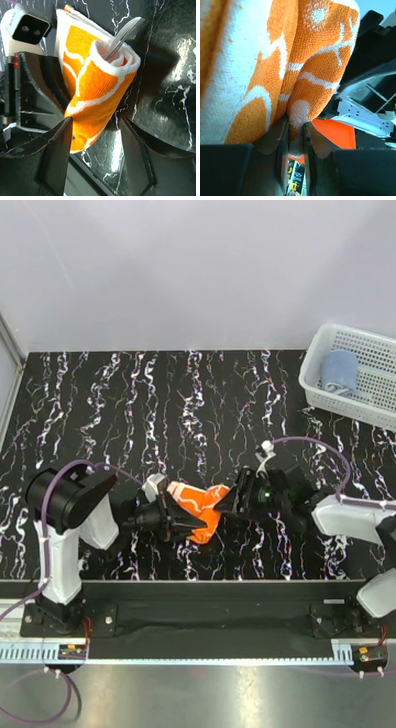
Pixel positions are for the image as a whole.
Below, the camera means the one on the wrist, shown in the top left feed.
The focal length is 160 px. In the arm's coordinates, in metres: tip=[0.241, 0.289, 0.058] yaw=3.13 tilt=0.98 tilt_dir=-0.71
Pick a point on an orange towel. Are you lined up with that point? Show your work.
Orange towel: at (96, 94)
Spot straight below the gripper: (103, 117)
Gap right in the picture ≈ 0.009 m, after correcting for the viewing angle (in raw pixels, the point is left of the landing spot)
Gap up in the picture ≈ 0.028 m
Picture right, in the arm's axes = (cos(yaw), sin(yaw)) = (cos(3.13), sin(3.13)) = (-1.000, 0.012)
Picture up, in the arm's axes = (-sin(yaw), cos(yaw)) = (-0.012, -1.000)
Move = gap right * picture right + gap up * picture up = 0.009 * (-1.000, 0.012) + 0.028 * (-0.012, -1.000) = (-0.009, -0.028) m
Goal = tip + move = (0.241, 0.289) + (-0.009, -0.028) = (0.232, 0.261) m
Length of the move = sqrt((-0.009)^2 + (-0.028)^2) = 0.029 m
Lined up (within 0.02 m)? 0.029 >= 0.02, so no
